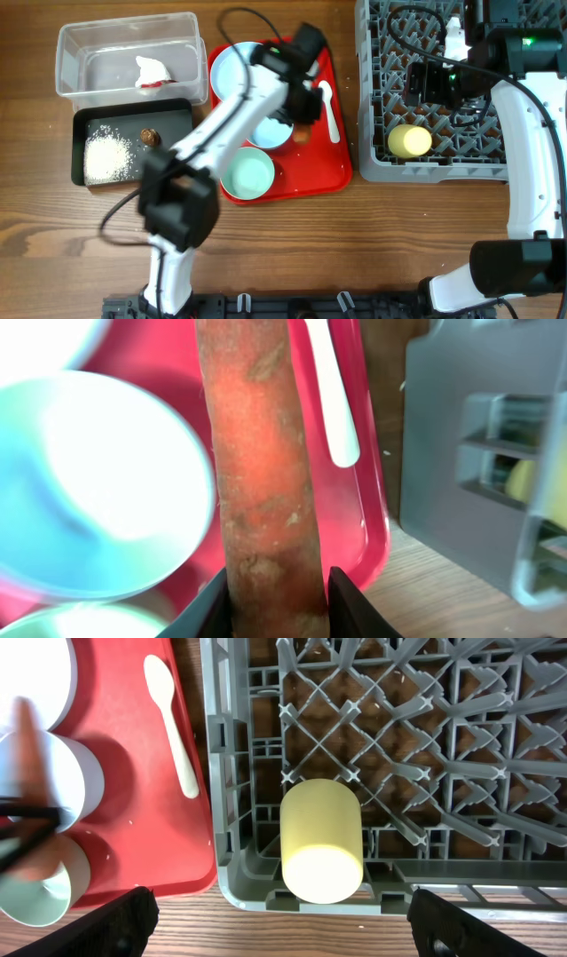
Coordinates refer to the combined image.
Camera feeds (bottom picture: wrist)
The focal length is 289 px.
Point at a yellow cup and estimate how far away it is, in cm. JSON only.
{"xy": [320, 841], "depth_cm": 19.4}
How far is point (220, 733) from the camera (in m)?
0.221
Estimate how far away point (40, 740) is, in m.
0.301
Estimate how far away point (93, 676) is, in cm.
32.9
